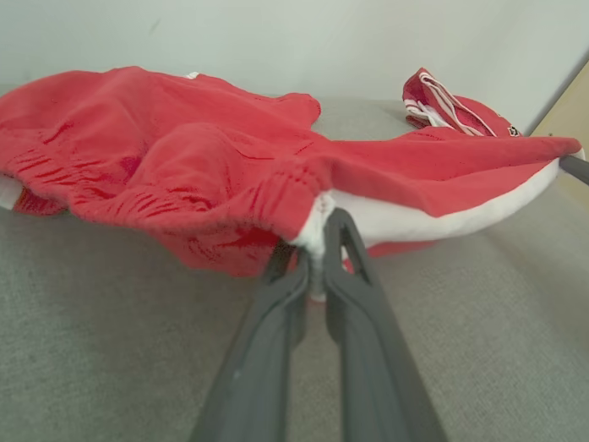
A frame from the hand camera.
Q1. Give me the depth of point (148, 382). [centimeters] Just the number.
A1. 16.9

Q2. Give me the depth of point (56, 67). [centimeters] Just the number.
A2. 44.9

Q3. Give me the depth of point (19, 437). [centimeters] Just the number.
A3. 14.0

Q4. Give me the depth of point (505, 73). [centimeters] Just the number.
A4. 96.5

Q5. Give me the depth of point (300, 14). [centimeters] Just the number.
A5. 57.6

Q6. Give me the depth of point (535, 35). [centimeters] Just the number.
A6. 91.6

